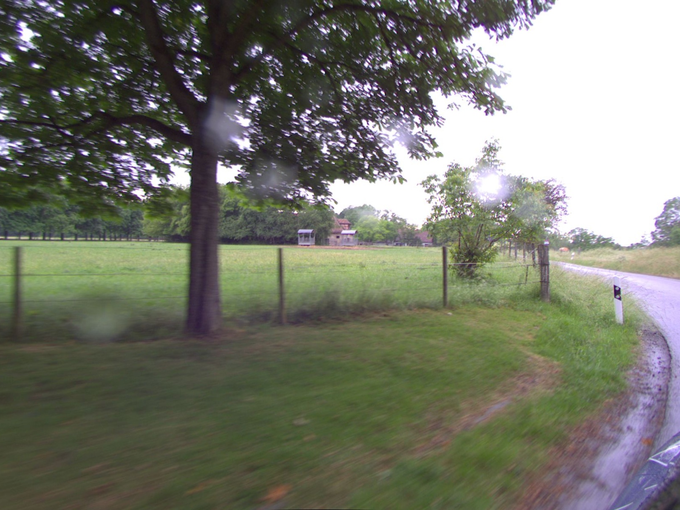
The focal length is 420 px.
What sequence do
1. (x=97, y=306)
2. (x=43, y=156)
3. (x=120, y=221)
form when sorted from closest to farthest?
(x=97, y=306), (x=43, y=156), (x=120, y=221)

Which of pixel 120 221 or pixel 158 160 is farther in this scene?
pixel 120 221

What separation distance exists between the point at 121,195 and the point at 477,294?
7943 mm

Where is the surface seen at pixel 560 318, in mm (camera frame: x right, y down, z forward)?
(4190, 1152, 8196)

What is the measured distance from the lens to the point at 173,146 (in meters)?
7.65

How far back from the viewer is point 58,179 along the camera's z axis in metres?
8.65

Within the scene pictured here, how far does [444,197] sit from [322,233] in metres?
65.9

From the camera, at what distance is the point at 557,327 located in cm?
761

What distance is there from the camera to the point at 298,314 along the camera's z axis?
7921mm

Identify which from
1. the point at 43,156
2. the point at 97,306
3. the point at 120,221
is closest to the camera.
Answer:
the point at 97,306

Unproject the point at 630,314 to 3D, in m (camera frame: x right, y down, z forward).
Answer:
(5.82, 1.15, 8.69)

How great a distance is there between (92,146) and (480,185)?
1078cm

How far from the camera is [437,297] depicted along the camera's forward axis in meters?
9.15

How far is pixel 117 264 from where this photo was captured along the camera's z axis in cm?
1927

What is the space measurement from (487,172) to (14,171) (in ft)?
39.1

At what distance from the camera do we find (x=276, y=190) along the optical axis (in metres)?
9.87

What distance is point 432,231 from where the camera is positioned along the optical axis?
507 inches

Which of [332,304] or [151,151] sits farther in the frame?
[151,151]

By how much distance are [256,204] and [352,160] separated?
255 cm

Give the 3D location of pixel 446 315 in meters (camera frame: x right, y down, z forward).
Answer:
(2.02, 1.10, 8.10)

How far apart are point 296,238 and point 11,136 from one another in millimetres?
71786

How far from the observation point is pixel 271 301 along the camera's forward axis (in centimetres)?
815
